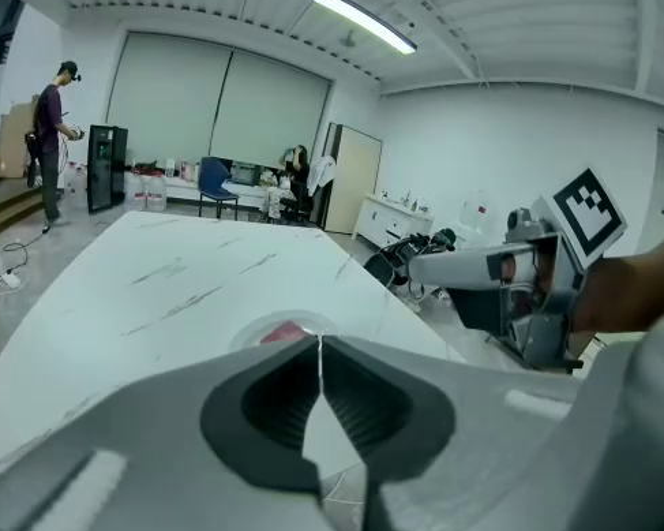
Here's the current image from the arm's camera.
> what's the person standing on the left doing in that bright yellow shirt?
The shirt is dark purple, not yellow, and they're looking down at something in their hands.
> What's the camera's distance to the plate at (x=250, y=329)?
Measured from the camera, the plate at (x=250, y=329) is 1 foot away.
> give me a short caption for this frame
Gripper's view over a white marbled table
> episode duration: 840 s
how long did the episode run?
840 s
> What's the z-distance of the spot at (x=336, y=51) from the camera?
The depth of the spot at (x=336, y=51) is 7 feet.
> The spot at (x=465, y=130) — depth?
The spot at (x=465, y=130) appears at a camera distance of 7 feet.
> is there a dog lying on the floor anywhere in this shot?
No, no dog visible
